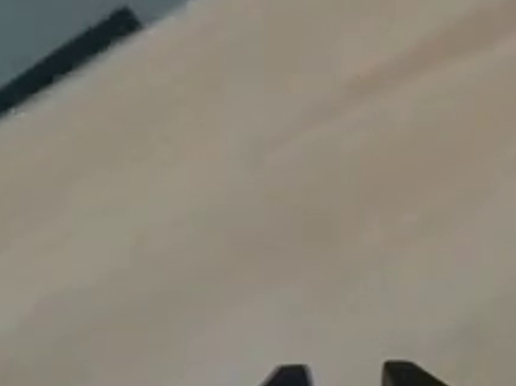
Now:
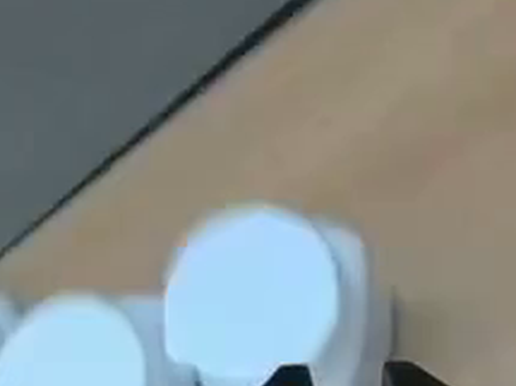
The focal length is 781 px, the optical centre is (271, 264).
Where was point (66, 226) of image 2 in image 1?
out of view
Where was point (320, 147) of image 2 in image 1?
[63, 266]
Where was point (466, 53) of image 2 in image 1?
[260, 166]
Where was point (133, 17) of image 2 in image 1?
out of view
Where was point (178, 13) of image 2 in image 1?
out of view
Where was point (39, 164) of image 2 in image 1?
out of view
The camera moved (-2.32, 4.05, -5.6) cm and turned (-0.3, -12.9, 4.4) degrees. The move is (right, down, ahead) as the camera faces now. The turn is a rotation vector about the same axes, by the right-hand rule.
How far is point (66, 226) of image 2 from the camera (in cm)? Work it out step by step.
Match in image 1: out of view, so can't triangulate
Estimated depth ≈ 27.7 cm
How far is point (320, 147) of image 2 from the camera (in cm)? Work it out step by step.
Match in image 1: (63, 266)
Lens distortion: small
Without the rotation = (63, 266) rotated by (0.3, 12.9, -4.4) degrees = (244, 271)
Shift in y = 271 − 147 = 124 px
Pixels from centre = 271 − 264 = 7 px
Depth = (focal length × move down − pixels from centre × move ahead) ÷ shift = (781 × 4.05 − 7 × (-5.6)) ÷ 124 = (3163.05 − (-39.2)) ÷ 124 = 3202.25 ÷ 124 = 25.8 cm
